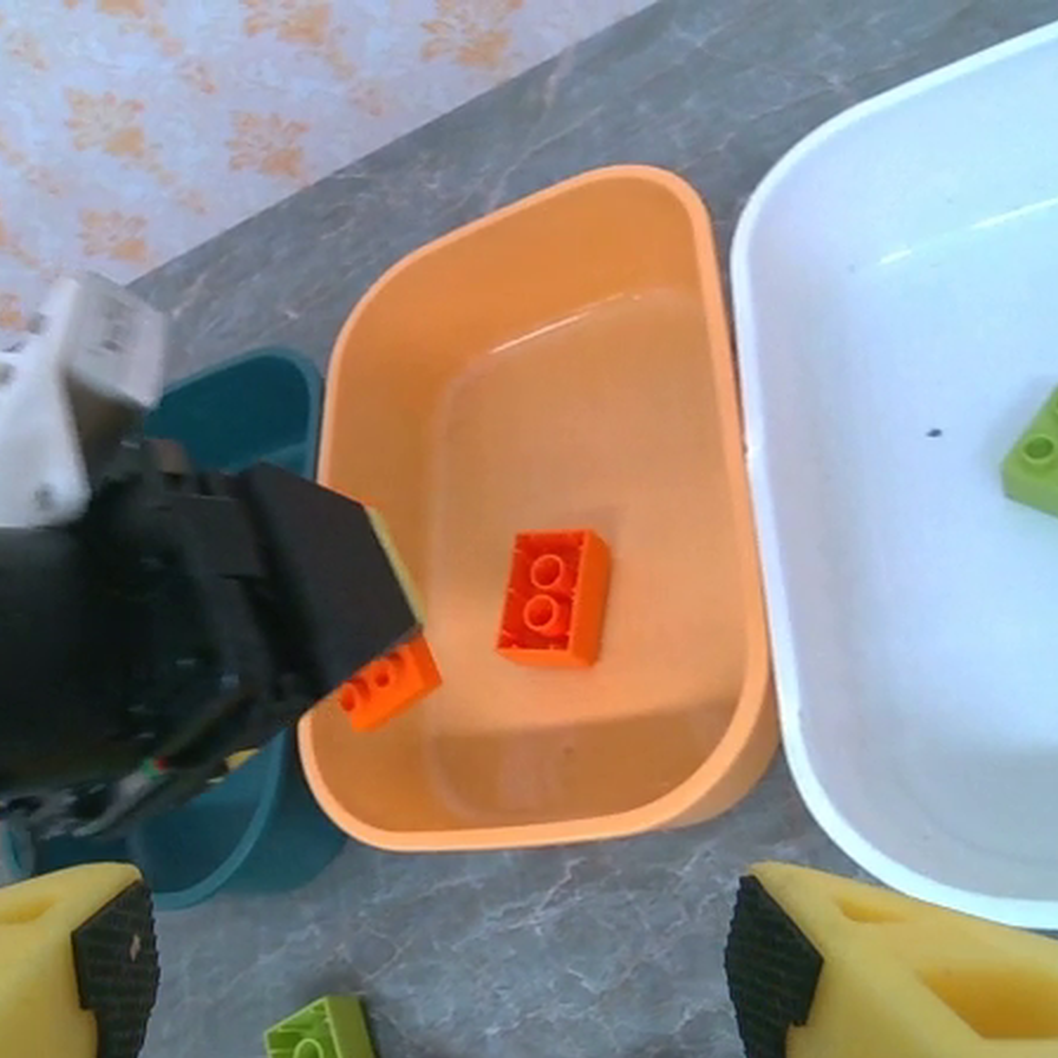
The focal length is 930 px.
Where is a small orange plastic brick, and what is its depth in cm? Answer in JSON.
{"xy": [560, 567], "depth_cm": 34.5}
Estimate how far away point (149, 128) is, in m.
0.547
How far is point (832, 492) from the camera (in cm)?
30.8
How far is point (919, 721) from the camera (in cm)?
27.4
